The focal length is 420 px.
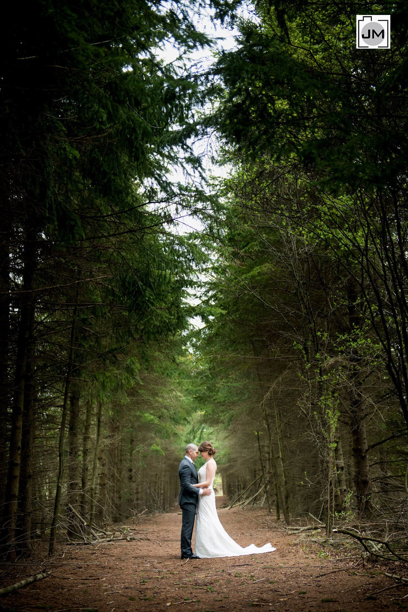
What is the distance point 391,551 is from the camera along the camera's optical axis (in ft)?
15.5

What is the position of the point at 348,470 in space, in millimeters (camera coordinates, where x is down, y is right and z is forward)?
(4561, 4004, 11664)

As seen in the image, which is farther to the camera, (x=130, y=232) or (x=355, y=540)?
(x=355, y=540)

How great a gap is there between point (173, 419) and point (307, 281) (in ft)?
40.2

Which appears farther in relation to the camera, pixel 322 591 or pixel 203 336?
pixel 203 336

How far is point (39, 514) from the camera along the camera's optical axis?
845cm

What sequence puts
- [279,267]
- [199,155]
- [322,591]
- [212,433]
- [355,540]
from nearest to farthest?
[322,591] < [199,155] < [355,540] < [279,267] < [212,433]

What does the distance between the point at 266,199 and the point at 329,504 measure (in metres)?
5.58

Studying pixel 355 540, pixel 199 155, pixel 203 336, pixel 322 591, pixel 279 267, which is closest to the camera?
pixel 322 591

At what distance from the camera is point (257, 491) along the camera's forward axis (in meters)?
25.4

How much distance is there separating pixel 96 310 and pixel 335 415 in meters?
4.69

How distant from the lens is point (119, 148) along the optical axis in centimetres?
564

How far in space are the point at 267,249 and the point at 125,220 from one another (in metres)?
3.97

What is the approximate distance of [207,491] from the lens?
8.23m

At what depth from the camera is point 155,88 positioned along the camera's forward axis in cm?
396

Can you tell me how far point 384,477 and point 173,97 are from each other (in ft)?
23.7

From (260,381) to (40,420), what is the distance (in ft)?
21.9

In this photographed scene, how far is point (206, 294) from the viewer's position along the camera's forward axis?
12.1m

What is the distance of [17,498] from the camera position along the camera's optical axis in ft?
21.0

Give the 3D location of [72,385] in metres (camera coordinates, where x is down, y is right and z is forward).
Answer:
(1.84, -3.03, 9.68)

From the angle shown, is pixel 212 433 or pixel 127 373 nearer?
pixel 127 373

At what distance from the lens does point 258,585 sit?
514cm

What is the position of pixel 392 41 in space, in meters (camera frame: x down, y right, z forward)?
(-2.69, 1.91, 4.27)
